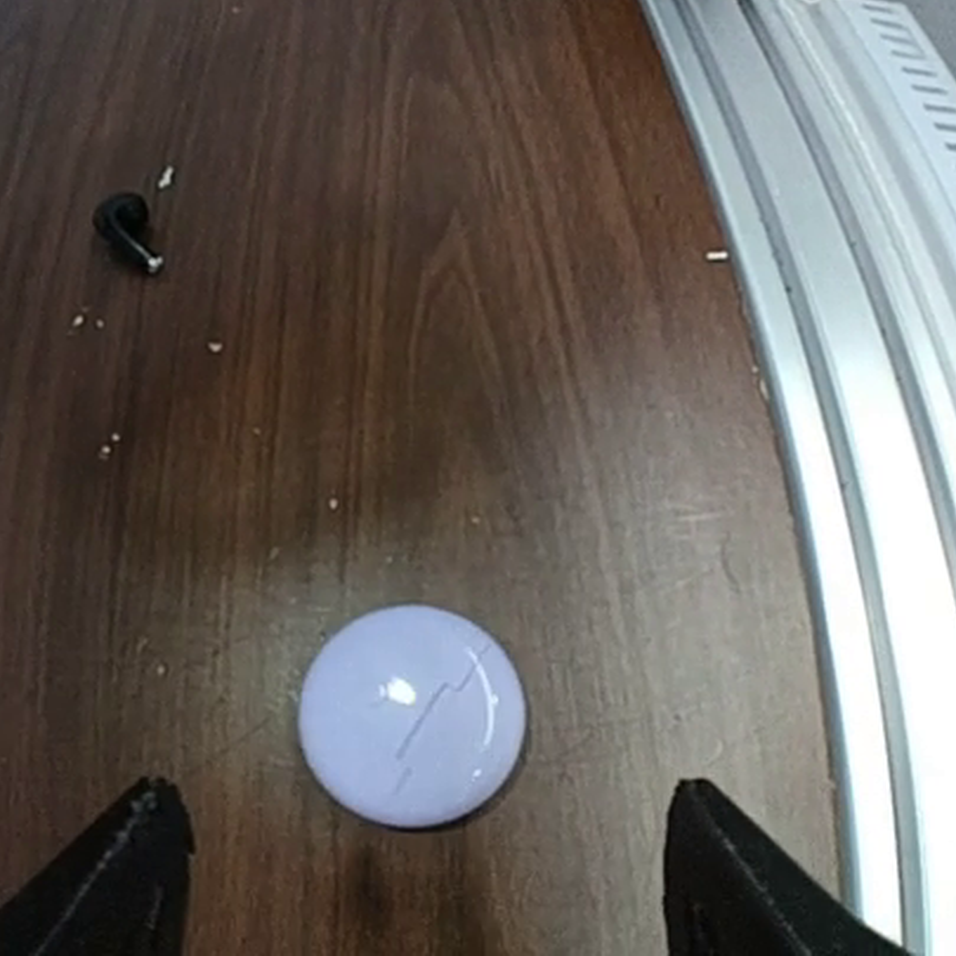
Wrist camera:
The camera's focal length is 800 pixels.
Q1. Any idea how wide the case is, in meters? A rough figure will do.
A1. 0.05 m

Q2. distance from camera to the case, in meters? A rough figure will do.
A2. 0.16 m

